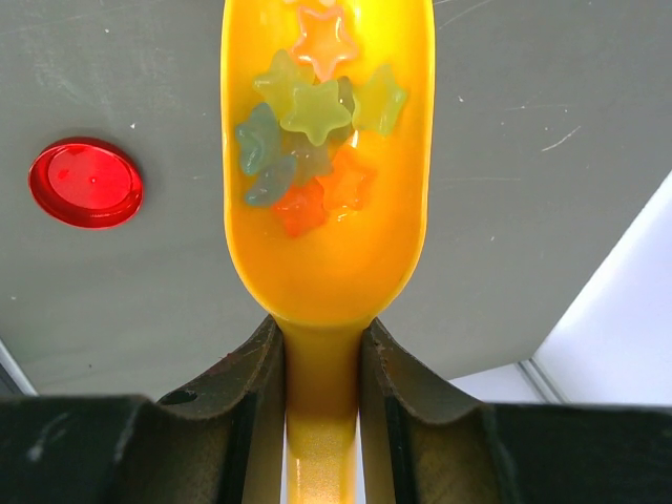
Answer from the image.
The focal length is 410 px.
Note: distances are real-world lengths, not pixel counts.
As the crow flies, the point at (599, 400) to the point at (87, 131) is seventy-five centimetres.
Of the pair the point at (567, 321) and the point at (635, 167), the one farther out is the point at (567, 321).
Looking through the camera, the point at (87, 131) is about twenty-five centimetres away.
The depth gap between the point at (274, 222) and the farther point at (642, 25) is twenty-two centimetres.
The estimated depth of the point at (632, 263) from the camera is fifty-six centimetres.
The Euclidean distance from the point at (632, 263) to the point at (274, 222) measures sixty-two centimetres.
